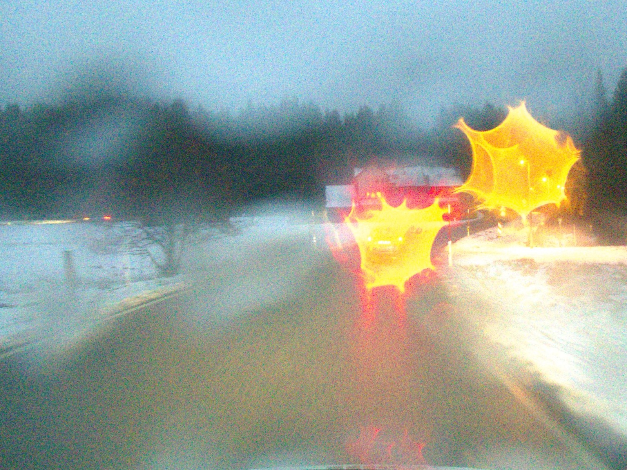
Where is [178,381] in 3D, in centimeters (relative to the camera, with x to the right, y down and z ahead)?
(-140, 145, 665)

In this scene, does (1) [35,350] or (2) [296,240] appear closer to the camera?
(1) [35,350]

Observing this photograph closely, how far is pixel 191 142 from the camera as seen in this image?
117 ft

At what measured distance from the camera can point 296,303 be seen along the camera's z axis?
43.8 feet

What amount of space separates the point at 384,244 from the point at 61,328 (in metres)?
16.7

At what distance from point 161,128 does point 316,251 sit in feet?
35.8

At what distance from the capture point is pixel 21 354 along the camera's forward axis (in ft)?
25.9

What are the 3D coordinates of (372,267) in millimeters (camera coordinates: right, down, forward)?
(2395, 1260, 25427)

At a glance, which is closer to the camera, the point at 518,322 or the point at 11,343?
the point at 11,343

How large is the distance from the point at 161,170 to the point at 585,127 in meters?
50.8

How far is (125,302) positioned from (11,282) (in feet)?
106

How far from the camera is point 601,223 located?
43.5m

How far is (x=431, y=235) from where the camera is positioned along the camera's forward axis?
23917 mm

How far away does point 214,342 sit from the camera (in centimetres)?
884

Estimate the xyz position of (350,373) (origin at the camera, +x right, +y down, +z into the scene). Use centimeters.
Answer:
(40, 145, 692)

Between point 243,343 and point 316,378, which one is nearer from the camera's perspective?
point 316,378

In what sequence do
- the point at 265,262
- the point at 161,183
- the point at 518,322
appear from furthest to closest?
the point at 161,183 > the point at 265,262 > the point at 518,322

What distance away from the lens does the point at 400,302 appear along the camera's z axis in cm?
1346

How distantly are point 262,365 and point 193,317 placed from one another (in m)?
4.32

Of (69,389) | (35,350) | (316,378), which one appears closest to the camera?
(69,389)

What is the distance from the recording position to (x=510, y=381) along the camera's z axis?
21.9ft

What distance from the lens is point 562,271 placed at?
18.2 metres

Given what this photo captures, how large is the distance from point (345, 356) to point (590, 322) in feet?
17.0
